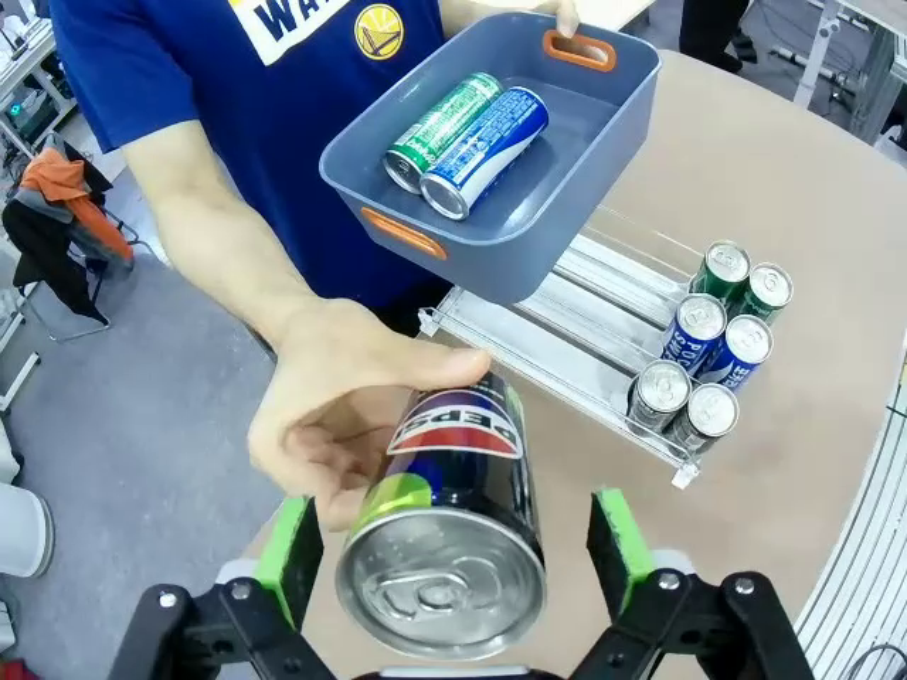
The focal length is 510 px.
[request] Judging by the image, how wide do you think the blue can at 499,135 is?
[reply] roughly 4.7 cm
